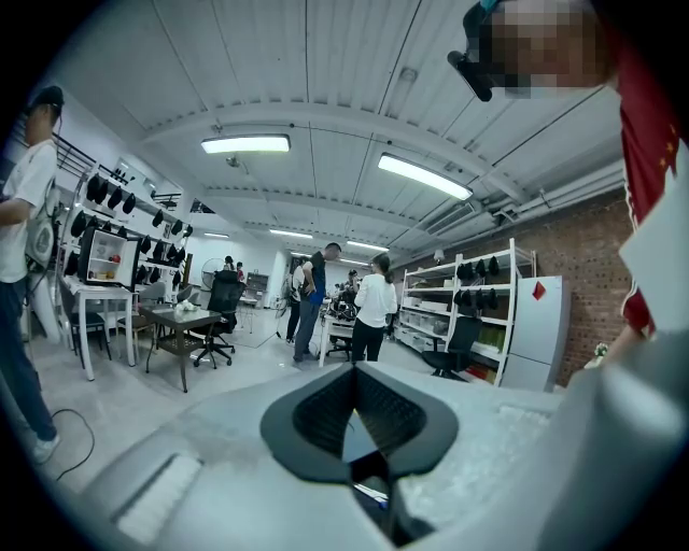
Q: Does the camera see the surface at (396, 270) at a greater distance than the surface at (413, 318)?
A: yep
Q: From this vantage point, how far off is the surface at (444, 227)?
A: 2.65 m
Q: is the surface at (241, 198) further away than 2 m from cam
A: yep
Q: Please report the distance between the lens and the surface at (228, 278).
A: 1.86 m
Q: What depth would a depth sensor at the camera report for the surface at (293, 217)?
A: 3.93 m
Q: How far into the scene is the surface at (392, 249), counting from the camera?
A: 4.57 m
